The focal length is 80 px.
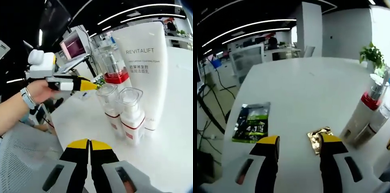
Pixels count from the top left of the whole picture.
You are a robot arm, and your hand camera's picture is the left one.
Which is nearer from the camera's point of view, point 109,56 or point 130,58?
point 130,58

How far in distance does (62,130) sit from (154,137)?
283 mm

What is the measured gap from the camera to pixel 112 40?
246.0 centimetres

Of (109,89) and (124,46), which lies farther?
(109,89)

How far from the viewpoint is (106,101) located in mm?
120

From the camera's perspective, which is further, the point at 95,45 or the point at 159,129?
the point at 95,45

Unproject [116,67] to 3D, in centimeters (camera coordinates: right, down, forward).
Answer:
(3.0, -4.3, 11.9)

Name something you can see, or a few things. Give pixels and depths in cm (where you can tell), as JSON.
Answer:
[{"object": "white table", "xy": [189, 132]}, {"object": "grey mesh chair", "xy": [24, 161]}, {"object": "red band", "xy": [117, 78]}, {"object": "tall white tube", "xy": [146, 68], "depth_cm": 7.5}]

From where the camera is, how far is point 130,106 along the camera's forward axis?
0.083 meters

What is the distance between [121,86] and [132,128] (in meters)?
0.061

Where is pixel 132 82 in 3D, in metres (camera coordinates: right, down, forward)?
(0.046, -0.018, 0.101)

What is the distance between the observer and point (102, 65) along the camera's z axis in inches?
4.90

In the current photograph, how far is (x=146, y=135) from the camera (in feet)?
0.472

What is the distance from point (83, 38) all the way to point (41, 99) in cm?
56.7

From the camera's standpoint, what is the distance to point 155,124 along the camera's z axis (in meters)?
0.109

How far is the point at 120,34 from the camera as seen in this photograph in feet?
0.237

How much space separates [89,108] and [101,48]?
320.8cm

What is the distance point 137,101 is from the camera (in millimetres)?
79
